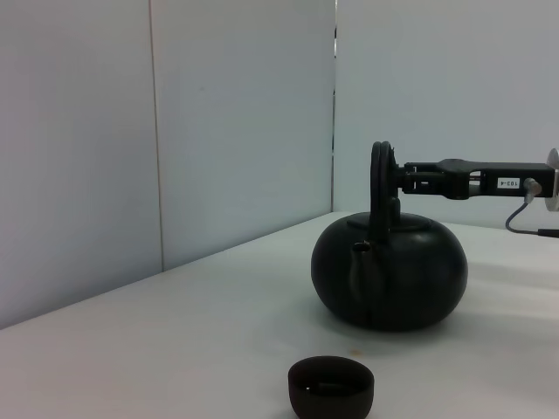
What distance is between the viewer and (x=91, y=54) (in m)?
0.515

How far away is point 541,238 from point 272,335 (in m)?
0.495

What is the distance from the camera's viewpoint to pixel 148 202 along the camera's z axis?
0.597 m

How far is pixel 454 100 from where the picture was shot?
2.675ft

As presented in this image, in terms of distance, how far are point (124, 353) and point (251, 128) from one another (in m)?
0.400

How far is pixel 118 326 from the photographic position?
468 millimetres

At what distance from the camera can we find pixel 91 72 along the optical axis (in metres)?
0.517

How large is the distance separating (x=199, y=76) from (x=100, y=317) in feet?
1.007

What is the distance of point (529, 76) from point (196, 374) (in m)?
0.638

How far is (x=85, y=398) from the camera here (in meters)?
0.353

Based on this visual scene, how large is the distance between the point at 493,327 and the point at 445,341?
2.19 inches

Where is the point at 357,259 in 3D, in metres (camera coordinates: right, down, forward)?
(0.067, 0.039, 0.426)

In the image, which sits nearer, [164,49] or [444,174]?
[444,174]

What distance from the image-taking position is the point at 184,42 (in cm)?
61.3

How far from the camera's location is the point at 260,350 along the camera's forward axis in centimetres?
41.8

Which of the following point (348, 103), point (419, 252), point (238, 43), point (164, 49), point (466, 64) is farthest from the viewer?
point (348, 103)

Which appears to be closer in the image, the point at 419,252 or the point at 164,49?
the point at 419,252

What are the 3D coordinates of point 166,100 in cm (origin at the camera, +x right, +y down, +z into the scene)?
(-12.1, -12.5, 60.1)

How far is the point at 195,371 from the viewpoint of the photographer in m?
0.386

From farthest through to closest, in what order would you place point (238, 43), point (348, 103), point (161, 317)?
point (348, 103) → point (238, 43) → point (161, 317)

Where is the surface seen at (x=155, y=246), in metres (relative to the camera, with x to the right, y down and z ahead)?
(-0.136, 0.040, 0.614)

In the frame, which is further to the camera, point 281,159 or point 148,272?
point 281,159

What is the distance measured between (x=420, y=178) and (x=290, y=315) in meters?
0.169
